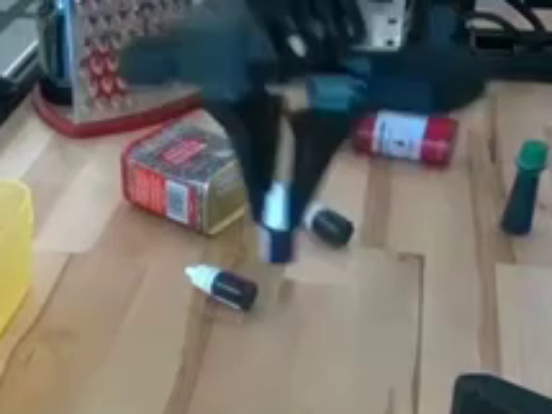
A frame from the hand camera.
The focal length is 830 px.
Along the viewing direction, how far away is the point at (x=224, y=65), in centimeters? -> ~36.3 centimeters
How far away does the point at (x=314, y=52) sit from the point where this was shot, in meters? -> ~0.361 meters
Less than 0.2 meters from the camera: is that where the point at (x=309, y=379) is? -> no
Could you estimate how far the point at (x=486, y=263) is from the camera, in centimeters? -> ~49.1 centimeters
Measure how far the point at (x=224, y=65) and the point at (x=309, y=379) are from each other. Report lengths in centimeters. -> ~16.1 centimeters
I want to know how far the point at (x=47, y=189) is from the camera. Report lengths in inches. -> ~21.0 inches
